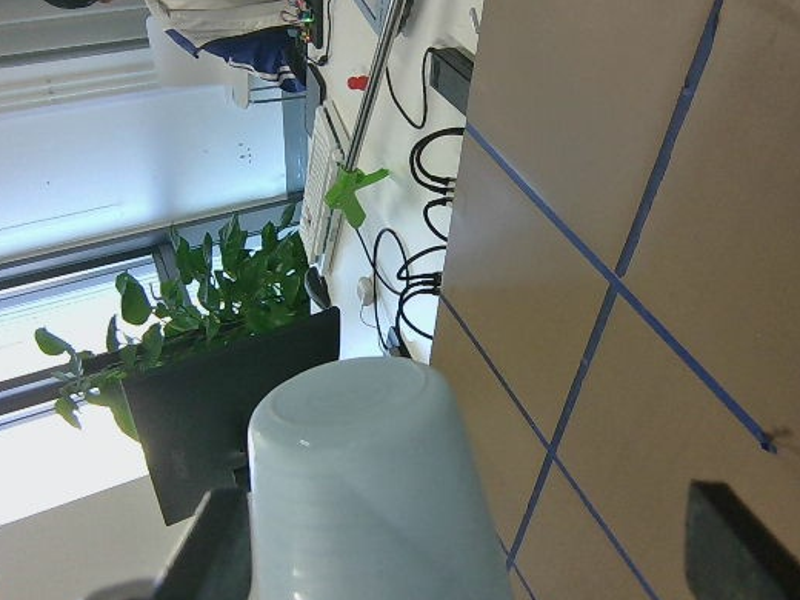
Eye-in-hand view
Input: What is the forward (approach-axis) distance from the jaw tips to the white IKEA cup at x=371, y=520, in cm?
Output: 1 cm
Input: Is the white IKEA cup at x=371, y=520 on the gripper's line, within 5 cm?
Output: Yes
